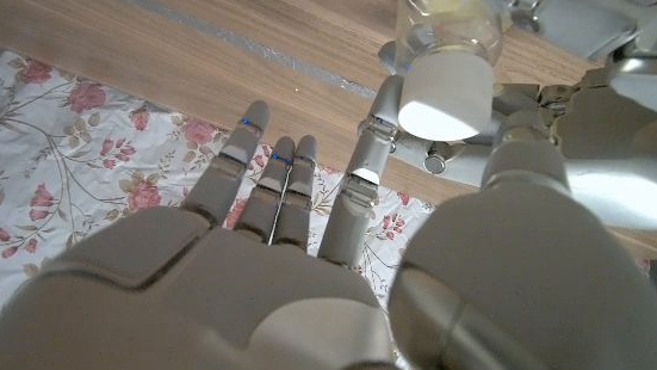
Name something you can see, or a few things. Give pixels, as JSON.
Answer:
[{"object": "clear bottle", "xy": [448, 14]}, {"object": "white cap", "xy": [445, 92]}]

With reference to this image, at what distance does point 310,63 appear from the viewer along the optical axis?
1.031ft

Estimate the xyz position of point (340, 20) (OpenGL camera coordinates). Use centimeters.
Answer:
(1.1, 14.6, -25.5)

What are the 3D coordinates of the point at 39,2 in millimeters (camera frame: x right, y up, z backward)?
(-362, 210, -313)

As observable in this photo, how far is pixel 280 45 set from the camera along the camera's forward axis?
299 mm

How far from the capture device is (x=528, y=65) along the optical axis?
0.848 ft

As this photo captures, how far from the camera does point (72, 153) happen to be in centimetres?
45.1

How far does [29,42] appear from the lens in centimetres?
39.6

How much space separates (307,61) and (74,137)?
0.459 m

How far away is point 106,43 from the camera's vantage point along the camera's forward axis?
0.359 metres

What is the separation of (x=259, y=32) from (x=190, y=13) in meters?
0.078

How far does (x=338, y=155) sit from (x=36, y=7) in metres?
0.471

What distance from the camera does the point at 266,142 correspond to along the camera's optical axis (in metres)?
0.542

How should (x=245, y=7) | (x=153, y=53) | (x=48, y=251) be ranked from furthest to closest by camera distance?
1. (x=48, y=251)
2. (x=153, y=53)
3. (x=245, y=7)

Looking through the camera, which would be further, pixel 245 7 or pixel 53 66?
pixel 53 66

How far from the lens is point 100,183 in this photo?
1.513 feet

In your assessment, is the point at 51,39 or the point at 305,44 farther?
the point at 51,39

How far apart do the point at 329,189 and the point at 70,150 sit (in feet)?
1.592
